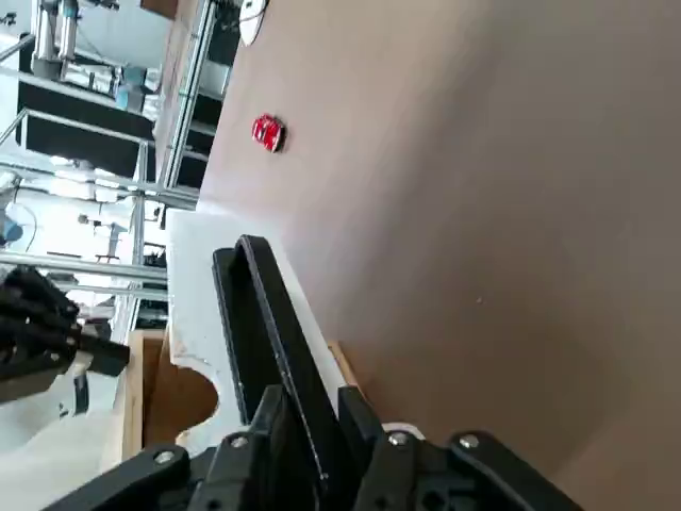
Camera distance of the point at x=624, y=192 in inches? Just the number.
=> 8.7
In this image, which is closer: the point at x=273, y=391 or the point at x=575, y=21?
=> point at x=273, y=391
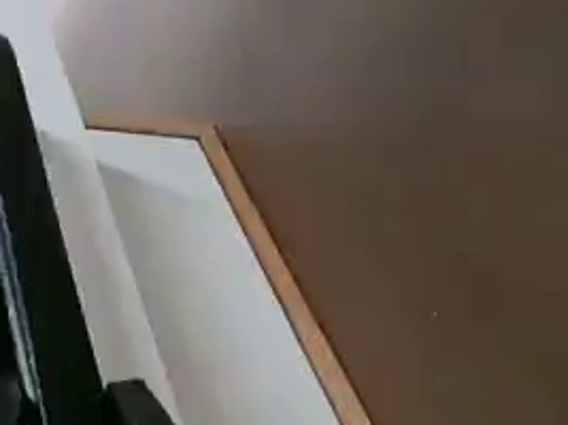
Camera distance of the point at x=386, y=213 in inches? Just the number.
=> 12.5
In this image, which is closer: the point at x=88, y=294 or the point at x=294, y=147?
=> point at x=88, y=294
